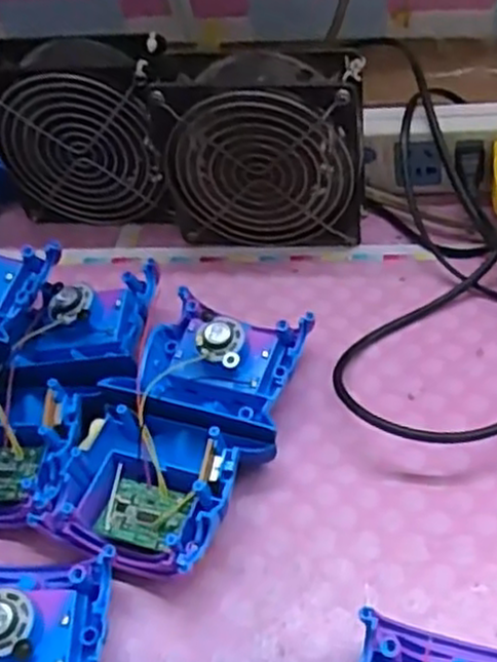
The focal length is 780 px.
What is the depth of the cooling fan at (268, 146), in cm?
48.4
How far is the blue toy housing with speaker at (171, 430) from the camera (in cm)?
39.8
